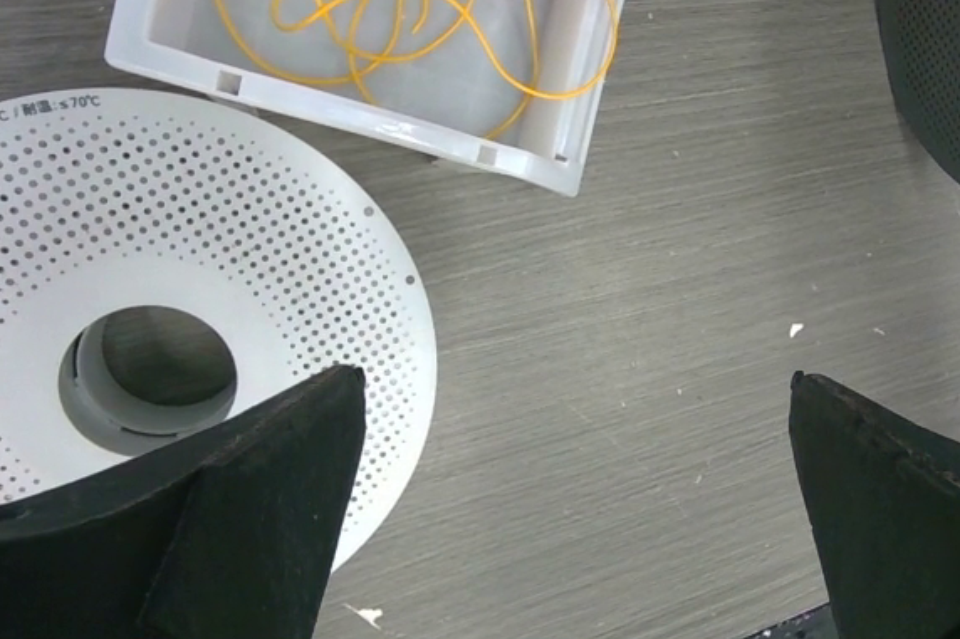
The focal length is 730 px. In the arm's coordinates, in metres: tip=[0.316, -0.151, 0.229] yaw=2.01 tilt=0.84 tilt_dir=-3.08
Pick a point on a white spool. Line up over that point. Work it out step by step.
White spool: pixel (86, 203)
Going straight down, the gripper lands at: (410, 286)
Gap right in the image ≈ -0.114 m
Gap up in the image ≈ 0.037 m
Image right, in the arm's axes = (cos(yaw), sin(yaw)) = (cos(2.01), sin(2.01)) = (-0.425, 0.905)
Image up, in the arm's axes = (-sin(yaw), cos(yaw)) = (-0.905, -0.425)
Move = gap right × image right + gap up × image up = -0.114 × (-0.425, 0.905) + 0.037 × (-0.905, -0.425) = (0.015, -0.119) m
Goal = tip + move = (0.316, -0.151) + (0.015, -0.119) = (0.331, -0.270) m
Length of the move = √(0.015² + (-0.119)²) = 0.120 m
Lined up before moving (within 0.02 m)? 0.120 ≥ 0.02, so no
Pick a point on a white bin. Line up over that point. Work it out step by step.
White bin: pixel (447, 96)
Going straight down, the gripper lands at: (410, 286)
Gap right in the image ≈ 0.018 m
Gap up in the image ≈ 0.088 m
Image right, in the arm's axes = (cos(yaw), sin(yaw)) = (cos(2.01), sin(2.01)) = (-0.425, 0.905)
Image up, in the arm's axes = (-sin(yaw), cos(yaw)) = (-0.905, -0.425)
Move = gap right × image right + gap up × image up = 0.018 × (-0.425, 0.905) + 0.088 × (-0.905, -0.425) = (-0.087, -0.021) m
Goal = tip + move = (0.316, -0.151) + (-0.087, -0.021) = (0.229, -0.172) m
Length of the move = √((-0.087)² + (-0.021)²) = 0.089 m
Lined up before moving (within 0.02 m)? 0.089 ≥ 0.02, so no
